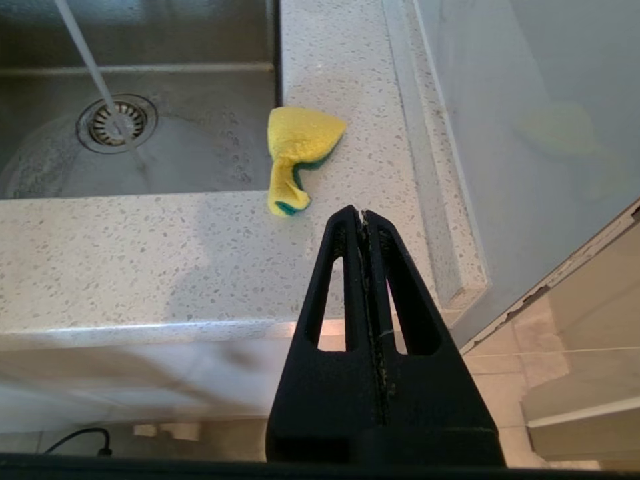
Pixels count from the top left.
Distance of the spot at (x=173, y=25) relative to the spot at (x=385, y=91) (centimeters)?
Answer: About 35.8 cm, straight-line.
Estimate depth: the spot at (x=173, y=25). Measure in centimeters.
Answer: The depth is 59.0 cm.
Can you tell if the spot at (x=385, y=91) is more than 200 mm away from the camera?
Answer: yes
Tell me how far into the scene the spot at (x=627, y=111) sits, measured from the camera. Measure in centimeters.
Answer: I'd estimate 15.8 cm.
